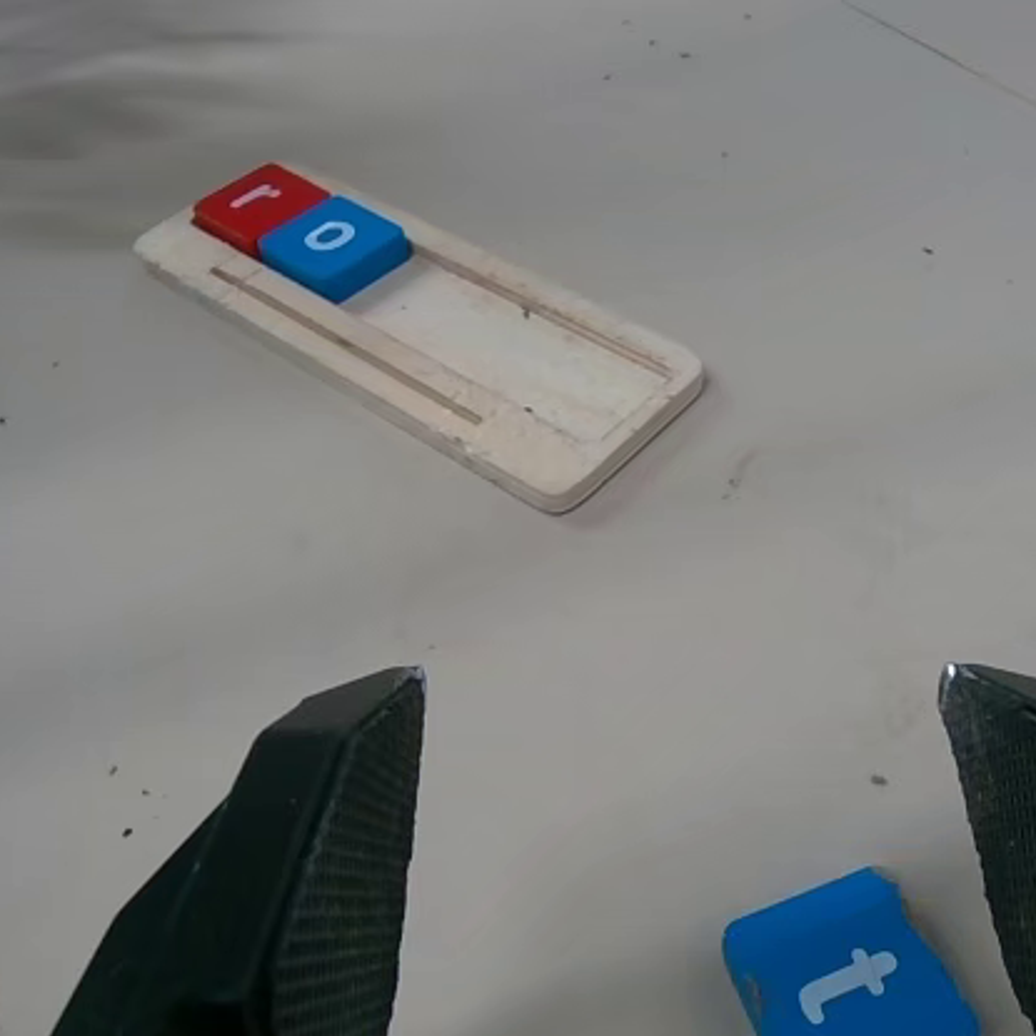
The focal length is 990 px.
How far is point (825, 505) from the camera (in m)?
0.22
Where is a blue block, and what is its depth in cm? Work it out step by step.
Location: (855, 1009)
Endpoints: (754, 1029), (929, 951)
Size in pixels = √((929 − 754)² + (1029 − 951)²) = 192 px
Physical size ≈ 3.0 cm
Depth = focal length × physical size ÷ size in pixels = 990 × 3.0 ÷ 192 = 15.5 cm
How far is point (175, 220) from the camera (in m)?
0.29
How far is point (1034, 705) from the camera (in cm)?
8.6
